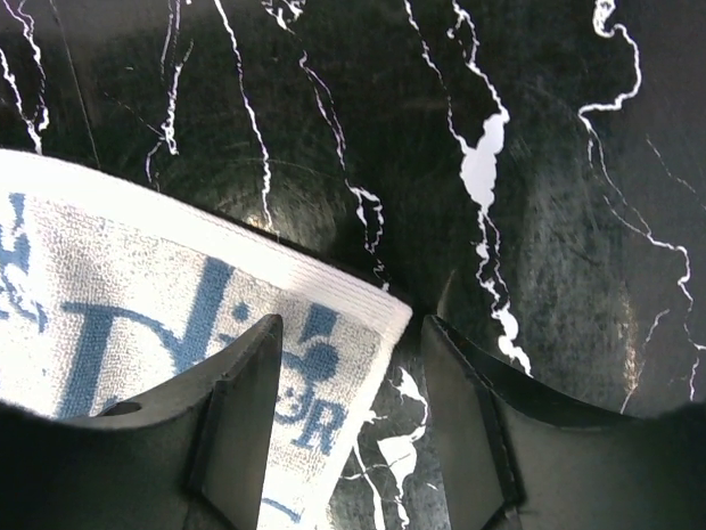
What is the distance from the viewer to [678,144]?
128mm

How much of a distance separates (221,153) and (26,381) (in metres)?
0.121

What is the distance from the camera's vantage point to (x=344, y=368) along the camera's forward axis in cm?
15.6

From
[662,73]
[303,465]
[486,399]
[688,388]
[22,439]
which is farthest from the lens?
[303,465]

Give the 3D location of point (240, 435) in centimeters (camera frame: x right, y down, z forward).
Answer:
(-2.4, 3.7, 9.6)

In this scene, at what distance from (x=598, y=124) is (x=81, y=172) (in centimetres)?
16.3

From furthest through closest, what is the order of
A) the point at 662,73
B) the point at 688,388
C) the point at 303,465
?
the point at 303,465
the point at 688,388
the point at 662,73

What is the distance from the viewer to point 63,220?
0.149m

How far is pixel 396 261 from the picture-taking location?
14.8 cm

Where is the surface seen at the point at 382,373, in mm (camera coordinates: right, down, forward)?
(10, 38, 156)

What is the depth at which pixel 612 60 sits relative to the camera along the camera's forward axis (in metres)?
0.125

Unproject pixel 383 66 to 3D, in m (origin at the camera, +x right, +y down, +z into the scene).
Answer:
(0.009, -0.059, 0.133)

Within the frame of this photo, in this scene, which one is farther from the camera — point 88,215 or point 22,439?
point 88,215

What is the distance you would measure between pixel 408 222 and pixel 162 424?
100 mm

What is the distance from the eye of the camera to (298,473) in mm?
174

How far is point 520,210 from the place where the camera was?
0.138m

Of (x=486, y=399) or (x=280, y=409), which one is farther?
(x=280, y=409)

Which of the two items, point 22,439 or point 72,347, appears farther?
point 72,347

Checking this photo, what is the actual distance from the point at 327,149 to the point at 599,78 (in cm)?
8.2

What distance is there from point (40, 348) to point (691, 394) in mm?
227

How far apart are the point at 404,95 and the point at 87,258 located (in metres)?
0.118

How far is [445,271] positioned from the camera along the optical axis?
0.480 feet

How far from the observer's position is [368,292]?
14.8cm
